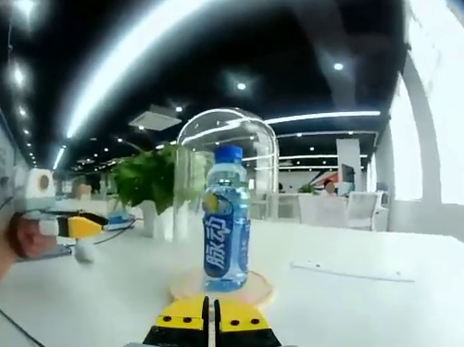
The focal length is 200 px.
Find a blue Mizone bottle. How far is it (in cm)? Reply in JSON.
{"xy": [227, 222], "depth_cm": 25.0}
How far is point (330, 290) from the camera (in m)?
0.265
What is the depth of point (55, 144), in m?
4.195
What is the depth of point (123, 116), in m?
3.686
